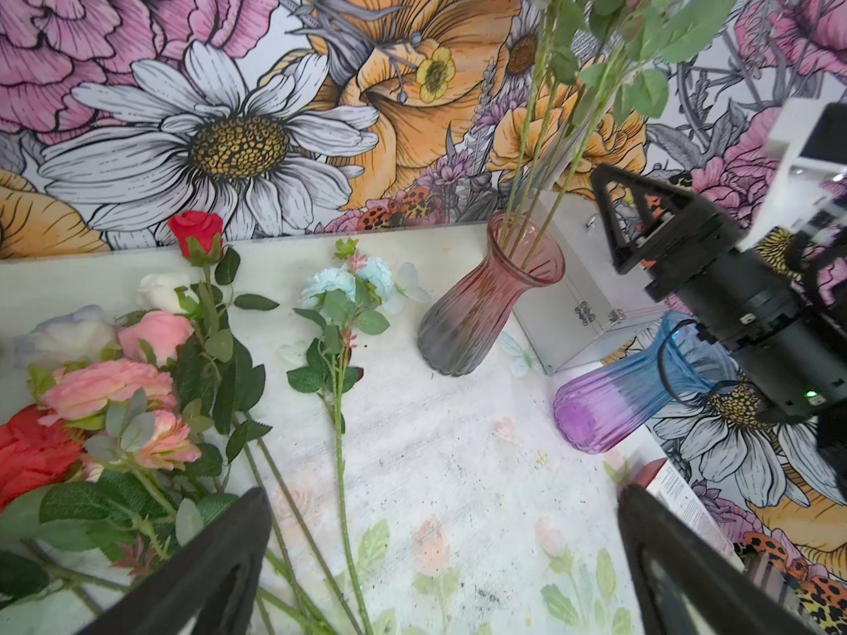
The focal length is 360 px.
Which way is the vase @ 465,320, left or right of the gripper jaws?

right

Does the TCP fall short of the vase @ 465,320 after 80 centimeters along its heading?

No

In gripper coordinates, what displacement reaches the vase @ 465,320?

The fingertips will meet the vase @ 465,320 after a gripper-frame move of 2.0 centimeters to the right, 12.7 centimeters down and 33.0 centimeters forward.

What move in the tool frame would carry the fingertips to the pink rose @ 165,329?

Go 27.6 centimeters to the left, 8.6 centimeters down and 23.8 centimeters forward.

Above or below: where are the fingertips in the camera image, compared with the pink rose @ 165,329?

In the camera image, the fingertips are below the pink rose @ 165,329.

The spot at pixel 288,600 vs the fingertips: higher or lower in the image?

In the image, the spot at pixel 288,600 appears lower than the fingertips.

